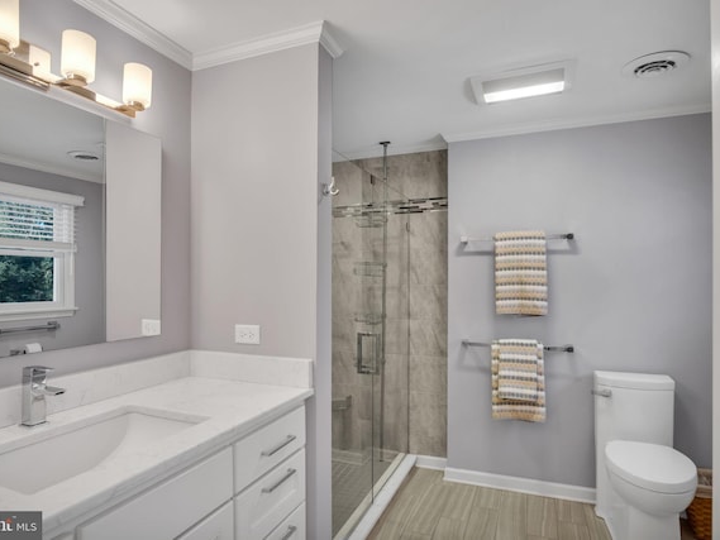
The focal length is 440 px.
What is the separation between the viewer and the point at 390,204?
330 cm

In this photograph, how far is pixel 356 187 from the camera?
8.73 ft

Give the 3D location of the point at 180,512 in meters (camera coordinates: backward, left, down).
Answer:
(-1.21, 0.49, 0.66)

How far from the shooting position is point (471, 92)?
2.47 metres

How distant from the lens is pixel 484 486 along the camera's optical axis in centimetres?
305

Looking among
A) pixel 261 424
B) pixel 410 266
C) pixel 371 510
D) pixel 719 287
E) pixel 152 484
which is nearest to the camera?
pixel 719 287

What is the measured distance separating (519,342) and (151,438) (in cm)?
219

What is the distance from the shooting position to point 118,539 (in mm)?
1037

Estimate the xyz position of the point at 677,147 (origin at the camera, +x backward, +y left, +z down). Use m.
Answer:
(-2.69, -1.93, -0.75)

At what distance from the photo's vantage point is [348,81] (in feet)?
7.72

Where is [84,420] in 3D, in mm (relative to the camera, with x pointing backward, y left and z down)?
(-1479, 922, 503)

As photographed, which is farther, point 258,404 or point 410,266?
point 410,266

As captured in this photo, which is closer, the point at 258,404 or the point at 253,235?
the point at 258,404

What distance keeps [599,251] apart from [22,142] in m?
2.99

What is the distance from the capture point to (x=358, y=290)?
8.73 ft

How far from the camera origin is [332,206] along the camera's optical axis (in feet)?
7.02

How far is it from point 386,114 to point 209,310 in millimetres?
1618

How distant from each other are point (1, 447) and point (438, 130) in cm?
282

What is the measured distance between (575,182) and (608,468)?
5.61 ft

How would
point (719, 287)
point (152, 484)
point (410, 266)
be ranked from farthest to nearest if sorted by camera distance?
point (410, 266) > point (152, 484) > point (719, 287)

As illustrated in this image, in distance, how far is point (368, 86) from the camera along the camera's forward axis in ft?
7.90

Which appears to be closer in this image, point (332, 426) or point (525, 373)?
point (332, 426)

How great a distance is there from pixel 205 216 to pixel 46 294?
0.75 meters
